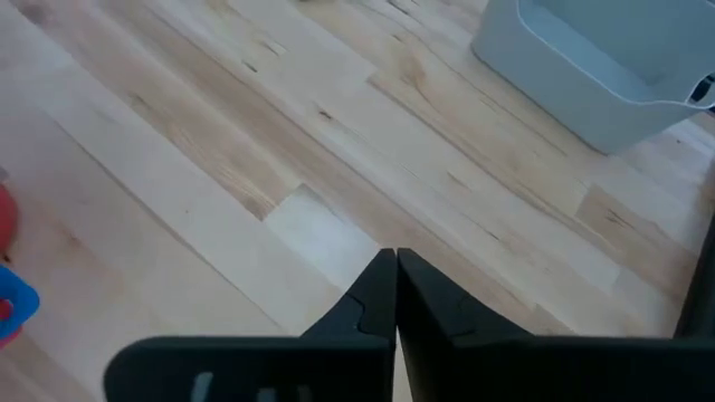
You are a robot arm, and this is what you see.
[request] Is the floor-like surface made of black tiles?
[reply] No, the surface is light wood planks.
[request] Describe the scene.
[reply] A black gripper reaches in from the bottom over a light wood plank surface. A pale grey-blue bin with rounded corners sits at the top right, and red and blue objects are partly visible at the left edge. A dark object is also cut off at the right edge.
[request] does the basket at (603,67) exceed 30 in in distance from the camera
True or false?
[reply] false
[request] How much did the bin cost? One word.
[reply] Unknown
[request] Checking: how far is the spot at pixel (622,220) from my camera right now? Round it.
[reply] The depth is 13 in.
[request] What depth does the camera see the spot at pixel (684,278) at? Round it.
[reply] It's about 12 in away.
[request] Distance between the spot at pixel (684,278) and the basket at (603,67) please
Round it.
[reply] I'd say 9 in.
